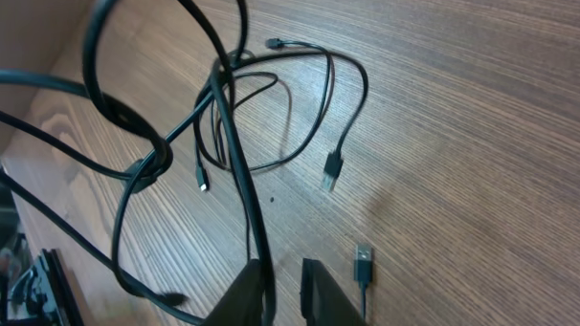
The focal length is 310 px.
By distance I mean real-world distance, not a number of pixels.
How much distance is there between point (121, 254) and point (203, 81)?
26.3cm

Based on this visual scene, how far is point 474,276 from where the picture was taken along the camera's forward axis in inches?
8.88

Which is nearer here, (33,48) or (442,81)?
(442,81)

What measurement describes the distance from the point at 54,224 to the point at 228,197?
1.259 feet

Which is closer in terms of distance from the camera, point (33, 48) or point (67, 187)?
point (67, 187)

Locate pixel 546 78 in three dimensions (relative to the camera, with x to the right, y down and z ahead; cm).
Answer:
(19.4, -6.4, 23.4)

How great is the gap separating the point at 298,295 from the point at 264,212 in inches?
3.45

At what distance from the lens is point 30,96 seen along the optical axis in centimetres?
70.0

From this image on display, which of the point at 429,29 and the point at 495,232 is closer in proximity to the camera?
the point at 495,232

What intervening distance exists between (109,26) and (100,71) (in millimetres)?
103

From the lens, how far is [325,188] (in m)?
0.30

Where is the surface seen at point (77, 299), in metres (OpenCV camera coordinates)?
(-0.310, 0.199, 0.445)

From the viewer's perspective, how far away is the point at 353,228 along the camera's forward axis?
27.6 centimetres

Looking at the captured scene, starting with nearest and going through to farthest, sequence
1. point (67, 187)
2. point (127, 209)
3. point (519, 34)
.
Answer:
1. point (519, 34)
2. point (127, 209)
3. point (67, 187)

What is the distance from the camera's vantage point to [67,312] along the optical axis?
427mm

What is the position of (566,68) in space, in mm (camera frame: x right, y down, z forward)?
(205, -70, 230)

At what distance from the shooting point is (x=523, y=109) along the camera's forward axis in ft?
0.78

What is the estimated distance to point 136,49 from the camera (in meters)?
0.53

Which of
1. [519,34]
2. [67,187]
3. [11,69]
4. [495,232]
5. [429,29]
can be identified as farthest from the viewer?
[11,69]

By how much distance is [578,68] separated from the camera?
22.7 cm

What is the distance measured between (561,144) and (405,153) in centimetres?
10.5

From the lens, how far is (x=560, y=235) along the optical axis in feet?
0.69

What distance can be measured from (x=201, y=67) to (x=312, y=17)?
0.17 meters
